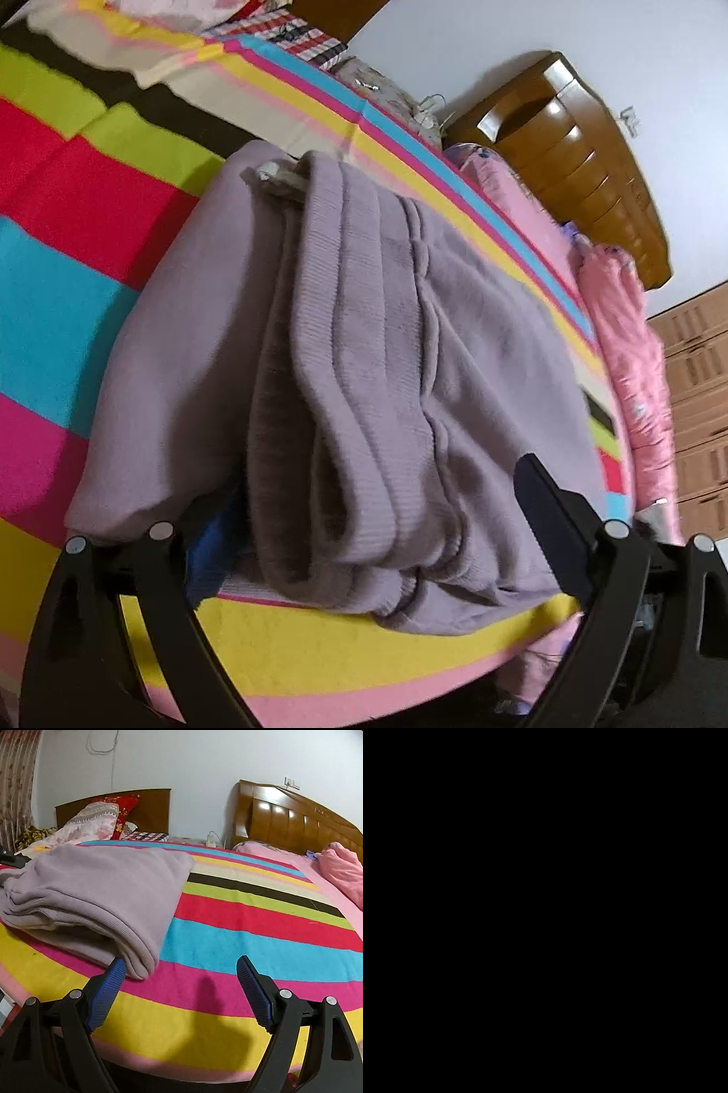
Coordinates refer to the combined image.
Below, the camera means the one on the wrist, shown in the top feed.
Depth to the brown headboard seen at (579,163), please. Approximately 1.171 m
distance from the brown headboard seen at (579,163) to the pants seen at (338,393)? Approximately 1.733 m
How far is the pink quilt seen at (634,359) from me, looking through this camera? Approximately 0.972 m
Check whether the distance from the camera to pixel (354,512) is below 0.05 m. Write 1 for yes and 0 for no. 0
Compare pixel (507,601) with pixel (616,247): which one is closer to the camera? Pixel (507,601)
What's the z-distance of the pants seen at (338,393) from the camera? Approximately 0.099 m
Quick one: depth of pixel (426,102)? Approximately 1.024 m
quick check: pixel (173,570) or pixel (339,450) closer to cam? Pixel (173,570)
